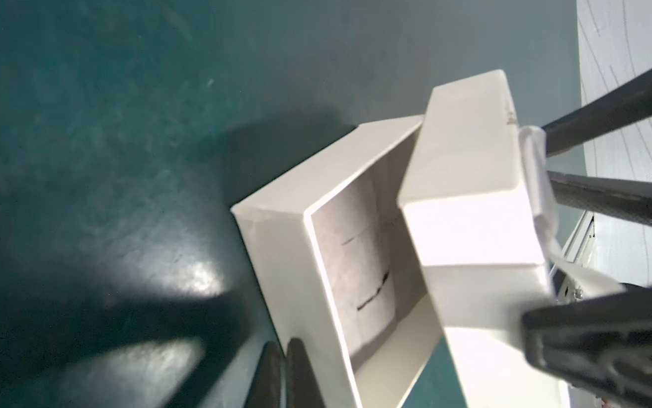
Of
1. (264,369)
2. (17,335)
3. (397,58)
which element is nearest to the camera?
(17,335)

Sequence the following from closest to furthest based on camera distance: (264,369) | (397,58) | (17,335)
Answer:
(17,335) < (264,369) < (397,58)

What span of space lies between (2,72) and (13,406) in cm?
6.2

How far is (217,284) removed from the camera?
0.312 ft

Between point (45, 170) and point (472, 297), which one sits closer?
point (45, 170)

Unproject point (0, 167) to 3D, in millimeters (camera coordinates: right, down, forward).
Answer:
(-63, -6, 57)

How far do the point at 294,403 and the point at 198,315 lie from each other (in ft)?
0.113

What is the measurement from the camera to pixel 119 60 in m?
0.071

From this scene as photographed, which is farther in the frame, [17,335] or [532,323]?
[532,323]

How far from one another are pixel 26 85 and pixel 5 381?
2.17 inches

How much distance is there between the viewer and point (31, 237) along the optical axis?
0.202 feet

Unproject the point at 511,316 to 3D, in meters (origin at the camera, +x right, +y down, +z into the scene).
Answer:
(0.045, 0.025, 0.092)

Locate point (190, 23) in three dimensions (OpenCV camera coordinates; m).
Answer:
(-0.037, -0.046, 0.083)

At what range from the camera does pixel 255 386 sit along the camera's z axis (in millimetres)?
80

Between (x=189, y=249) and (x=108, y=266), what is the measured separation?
0.020 m

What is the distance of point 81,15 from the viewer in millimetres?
64

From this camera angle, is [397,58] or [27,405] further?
[397,58]

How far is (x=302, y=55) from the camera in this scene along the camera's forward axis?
114 millimetres

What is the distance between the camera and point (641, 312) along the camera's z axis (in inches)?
2.99

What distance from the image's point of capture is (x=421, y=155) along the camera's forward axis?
0.322 feet

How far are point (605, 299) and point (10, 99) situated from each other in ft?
0.420

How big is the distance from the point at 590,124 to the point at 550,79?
0.281 m

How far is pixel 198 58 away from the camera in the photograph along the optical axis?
0.280ft
